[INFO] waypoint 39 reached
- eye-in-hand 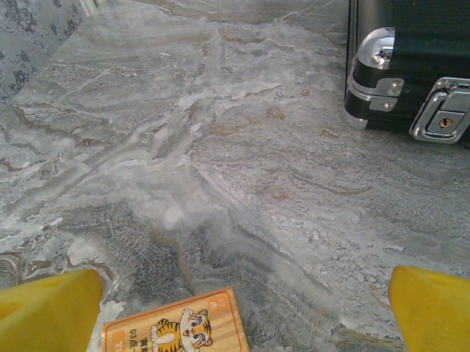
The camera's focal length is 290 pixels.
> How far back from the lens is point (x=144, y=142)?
0.21 metres.
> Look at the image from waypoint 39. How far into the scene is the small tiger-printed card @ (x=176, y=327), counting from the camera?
0.12 metres.
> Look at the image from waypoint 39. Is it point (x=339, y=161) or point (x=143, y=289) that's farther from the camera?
Point (x=339, y=161).
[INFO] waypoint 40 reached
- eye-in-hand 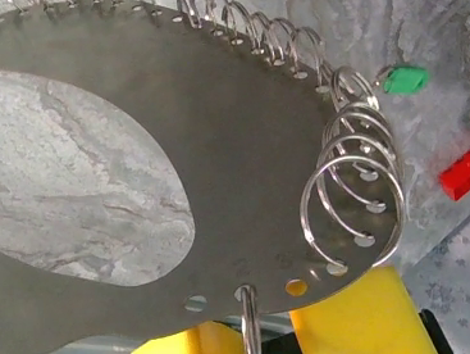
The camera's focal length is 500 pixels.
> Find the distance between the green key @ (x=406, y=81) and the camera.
0.39 metres.
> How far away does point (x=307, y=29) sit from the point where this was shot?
0.30 metres.
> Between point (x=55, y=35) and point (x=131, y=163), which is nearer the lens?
Point (x=55, y=35).
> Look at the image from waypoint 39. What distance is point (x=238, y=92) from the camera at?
0.24 metres.
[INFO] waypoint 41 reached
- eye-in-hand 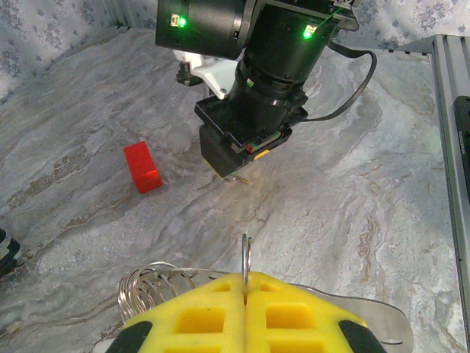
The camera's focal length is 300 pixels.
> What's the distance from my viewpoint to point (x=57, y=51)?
0.64 metres.
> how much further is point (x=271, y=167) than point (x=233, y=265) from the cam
0.08 metres.
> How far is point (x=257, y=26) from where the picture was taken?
0.21 metres.
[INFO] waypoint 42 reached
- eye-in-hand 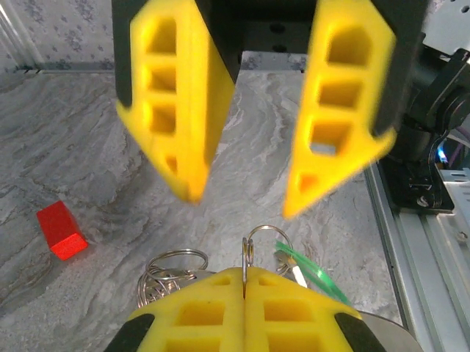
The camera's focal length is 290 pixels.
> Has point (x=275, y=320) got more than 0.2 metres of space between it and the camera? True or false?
False.
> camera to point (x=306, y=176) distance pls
0.08 metres.
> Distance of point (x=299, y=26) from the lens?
0.11 metres.
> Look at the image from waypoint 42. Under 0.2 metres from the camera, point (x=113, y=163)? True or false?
False.
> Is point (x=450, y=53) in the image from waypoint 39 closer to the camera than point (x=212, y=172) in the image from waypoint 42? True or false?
True.
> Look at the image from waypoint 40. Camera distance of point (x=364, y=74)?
0.37 metres.
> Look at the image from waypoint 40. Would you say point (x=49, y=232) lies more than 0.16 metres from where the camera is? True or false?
True.
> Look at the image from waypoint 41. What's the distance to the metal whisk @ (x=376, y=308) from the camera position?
0.26 metres.
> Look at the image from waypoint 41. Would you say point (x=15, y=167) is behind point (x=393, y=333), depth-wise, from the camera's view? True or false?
True.
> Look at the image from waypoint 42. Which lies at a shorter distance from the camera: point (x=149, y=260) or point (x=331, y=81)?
Point (x=331, y=81).
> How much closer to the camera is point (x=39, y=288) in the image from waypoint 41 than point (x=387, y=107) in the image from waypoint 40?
0.11 metres.
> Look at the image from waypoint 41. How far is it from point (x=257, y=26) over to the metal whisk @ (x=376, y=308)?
0.25 metres.
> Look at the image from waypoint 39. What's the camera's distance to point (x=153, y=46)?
0.29 metres.
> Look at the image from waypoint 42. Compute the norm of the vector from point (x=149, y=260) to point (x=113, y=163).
0.17 metres.
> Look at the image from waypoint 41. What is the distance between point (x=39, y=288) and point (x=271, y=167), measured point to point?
0.29 metres.
